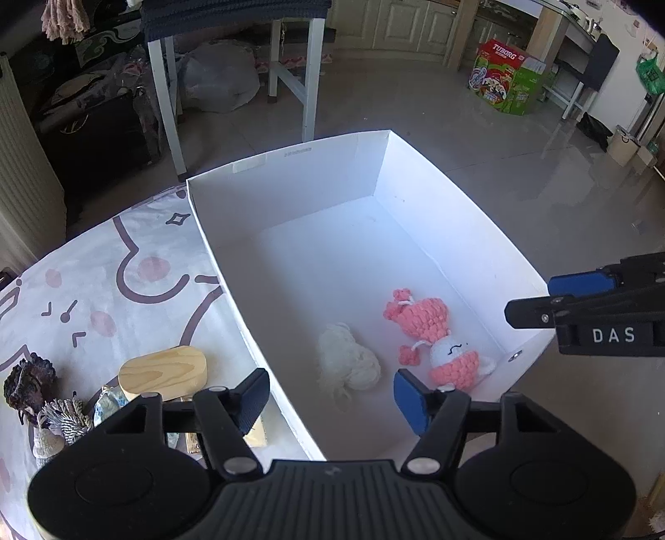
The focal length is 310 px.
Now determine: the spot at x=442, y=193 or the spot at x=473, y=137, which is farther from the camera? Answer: the spot at x=473, y=137
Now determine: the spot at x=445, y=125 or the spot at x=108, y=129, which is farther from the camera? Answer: the spot at x=445, y=125
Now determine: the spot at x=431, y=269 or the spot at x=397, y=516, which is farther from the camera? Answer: the spot at x=431, y=269
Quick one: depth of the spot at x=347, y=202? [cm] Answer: about 42.8 cm
